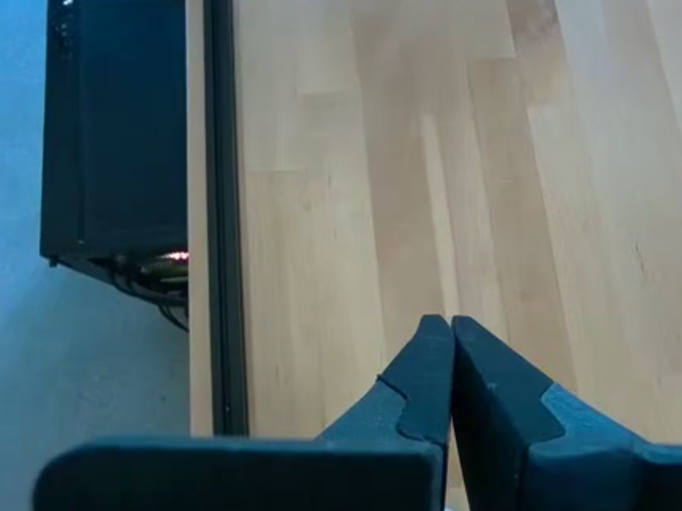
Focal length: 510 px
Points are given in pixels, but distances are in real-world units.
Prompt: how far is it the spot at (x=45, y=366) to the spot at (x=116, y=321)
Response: 16.5 centimetres.

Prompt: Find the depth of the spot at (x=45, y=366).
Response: 117.5 centimetres.

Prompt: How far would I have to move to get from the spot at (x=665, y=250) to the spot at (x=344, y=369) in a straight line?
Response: 27.8 centimetres.

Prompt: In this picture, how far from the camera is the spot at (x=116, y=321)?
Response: 119.8 centimetres.

